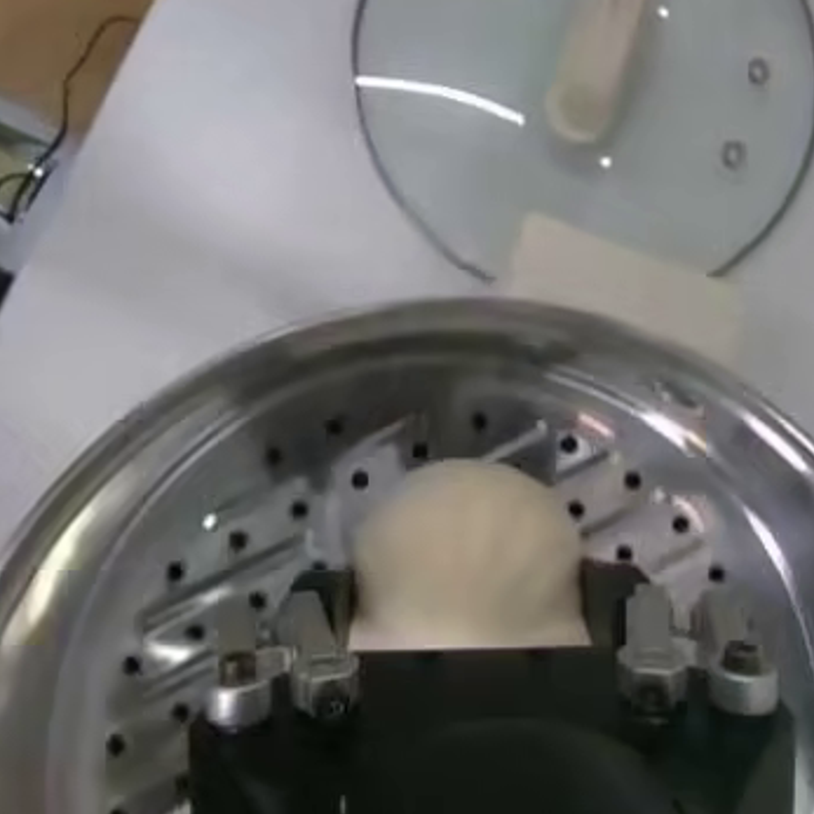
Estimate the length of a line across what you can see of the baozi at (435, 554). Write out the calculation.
Real size ~ 6.9 cm
Edge pixels: (356, 556), (583, 552)
Size in the image = sqrt((583 - 356)**2 + (556 - 552)**2) = 227 px
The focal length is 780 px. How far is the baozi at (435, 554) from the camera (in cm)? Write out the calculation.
Depth = focal length * real size / size in the image = 780 * 6.9 / 227 = 23.7 cm
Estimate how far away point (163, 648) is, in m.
0.28
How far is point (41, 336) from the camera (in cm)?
43.1
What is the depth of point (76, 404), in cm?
42.9
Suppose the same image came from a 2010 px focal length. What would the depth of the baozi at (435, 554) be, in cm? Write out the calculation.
Depth = focal length * real size / size in the image = 2010 * 6.9 / 227 = 61.1 cm
